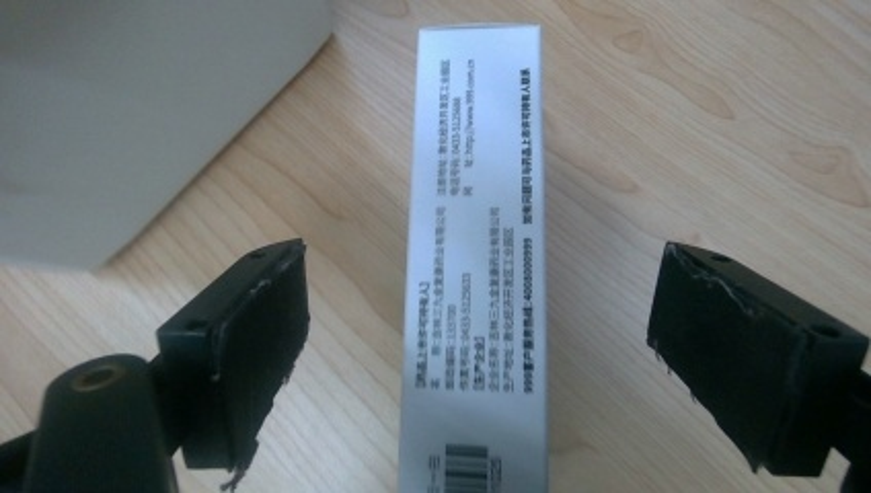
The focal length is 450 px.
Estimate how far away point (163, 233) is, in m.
0.191
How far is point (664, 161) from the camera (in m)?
0.200
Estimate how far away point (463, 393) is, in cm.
9.6
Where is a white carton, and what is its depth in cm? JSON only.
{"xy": [473, 442], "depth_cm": 9.3}
